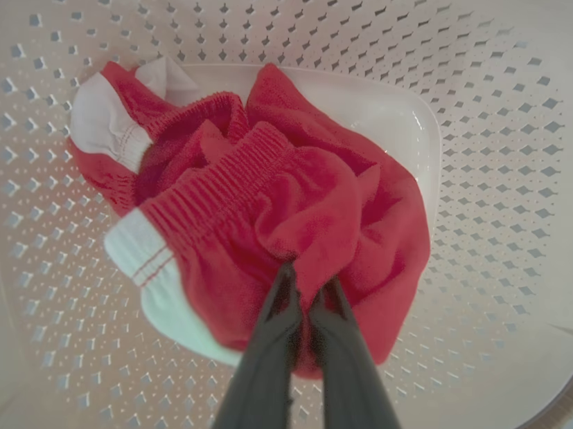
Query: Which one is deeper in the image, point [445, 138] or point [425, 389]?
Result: Point [445, 138]
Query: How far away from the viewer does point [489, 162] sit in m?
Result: Roughly 0.186 m
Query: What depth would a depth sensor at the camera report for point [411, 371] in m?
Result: Roughly 0.190 m
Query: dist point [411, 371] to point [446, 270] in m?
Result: Roughly 0.066 m
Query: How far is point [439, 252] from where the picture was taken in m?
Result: Roughly 0.214 m
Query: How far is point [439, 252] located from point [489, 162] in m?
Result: Roughly 0.063 m
